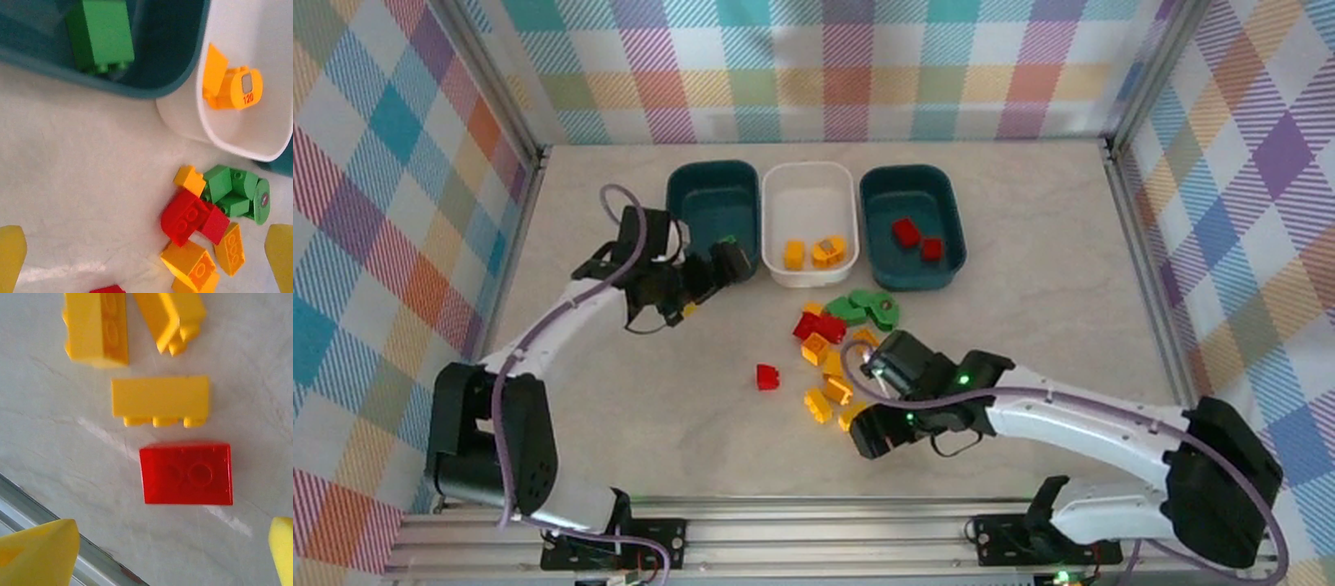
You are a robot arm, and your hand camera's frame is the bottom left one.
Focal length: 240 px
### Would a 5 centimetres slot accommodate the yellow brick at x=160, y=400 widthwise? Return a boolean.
True

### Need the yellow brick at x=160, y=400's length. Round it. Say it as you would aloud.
Five centimetres.

